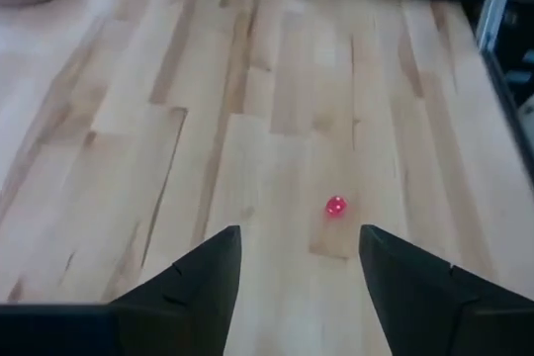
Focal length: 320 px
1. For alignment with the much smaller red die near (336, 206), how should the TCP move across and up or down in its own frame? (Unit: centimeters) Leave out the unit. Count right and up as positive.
[4.5, -6.3]
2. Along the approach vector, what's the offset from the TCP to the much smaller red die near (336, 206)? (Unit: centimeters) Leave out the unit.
16.3
